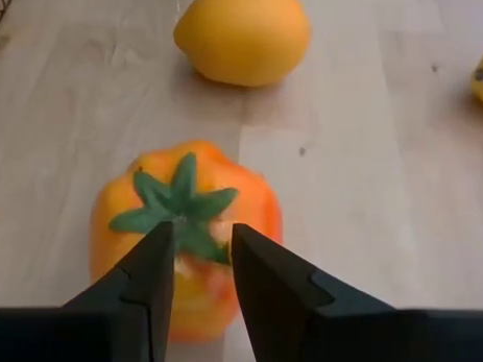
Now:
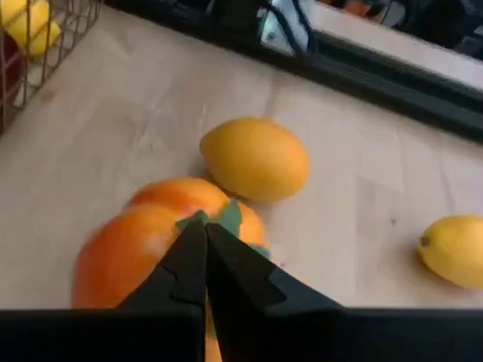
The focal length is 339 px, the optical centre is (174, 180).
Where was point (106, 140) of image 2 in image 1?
[74, 69]
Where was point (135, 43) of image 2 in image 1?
out of view
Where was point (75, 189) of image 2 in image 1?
[50, 127]
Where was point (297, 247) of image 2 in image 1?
[318, 126]
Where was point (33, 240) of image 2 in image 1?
[16, 190]
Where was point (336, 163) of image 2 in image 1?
[349, 22]
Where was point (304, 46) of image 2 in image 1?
out of view
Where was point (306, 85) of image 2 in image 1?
out of view
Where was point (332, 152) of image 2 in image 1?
[341, 12]
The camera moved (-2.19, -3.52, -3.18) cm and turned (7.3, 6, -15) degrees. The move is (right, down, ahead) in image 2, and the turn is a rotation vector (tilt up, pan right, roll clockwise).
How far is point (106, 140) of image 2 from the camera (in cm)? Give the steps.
Match in image 1: (74, 69)
Lens distortion: small
With the camera's turn undone = (74, 69) rotated by (-7.3, -6, 15) degrees = (66, 86)
Shift in y = 86 − 140 = -54 px
Pixels from centre = 86 − 180 = -94 px
Depth = (focal length × move down − pixels from centre × move ahead) ÷ shift = (339 × (-3.52) − (-94) × (-3.18)) ÷ (-54) = (-1193.28 − 298.92) ÷ (-54) = -1492.2 ÷ (-54) = 27.6 cm
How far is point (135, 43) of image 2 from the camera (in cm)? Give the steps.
Match in image 1: out of view, so can't triangulate
Depth ≈ 34.8 cm
